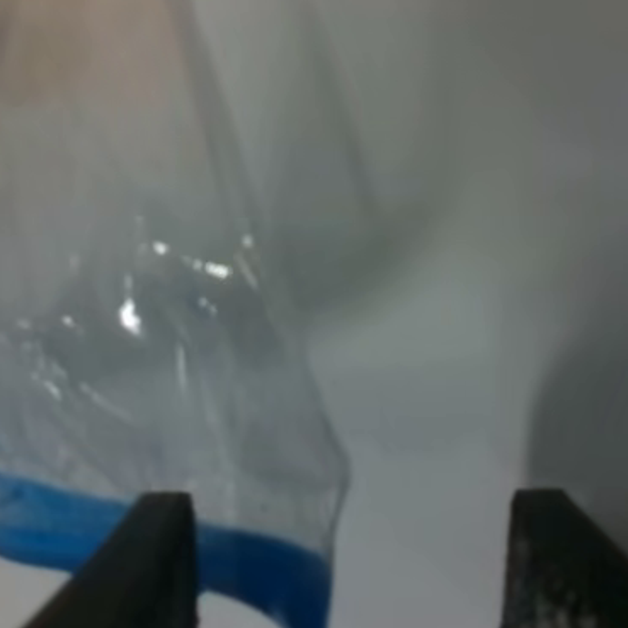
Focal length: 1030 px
Checking alignment with the bag seen at (89, 211): does the arm go left or right? Format: JSON
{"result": "left"}
How far is the bag seen at (89, 211) in front of your fingers, counting only the gripper's forward direction in mm? Format: JSON
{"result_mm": 73}
